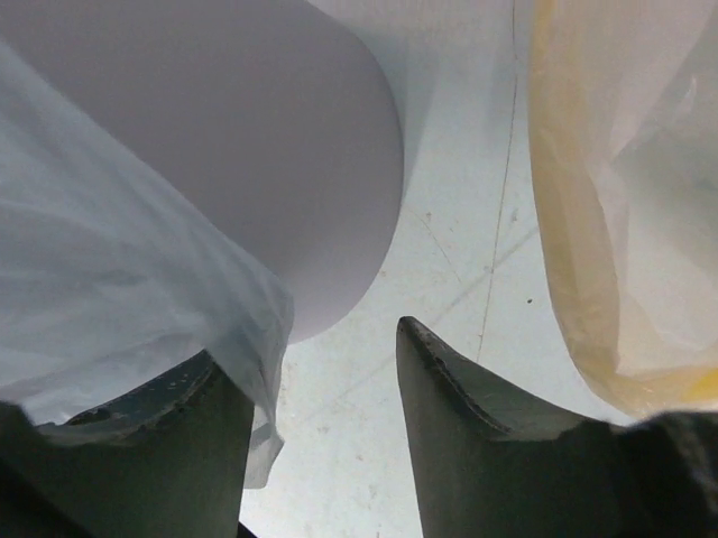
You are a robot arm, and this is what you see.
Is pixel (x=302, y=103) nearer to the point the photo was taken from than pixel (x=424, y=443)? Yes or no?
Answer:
No.
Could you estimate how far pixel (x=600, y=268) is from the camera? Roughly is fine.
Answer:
~108 mm.
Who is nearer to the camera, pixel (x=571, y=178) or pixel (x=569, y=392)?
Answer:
Pixel (x=571, y=178).
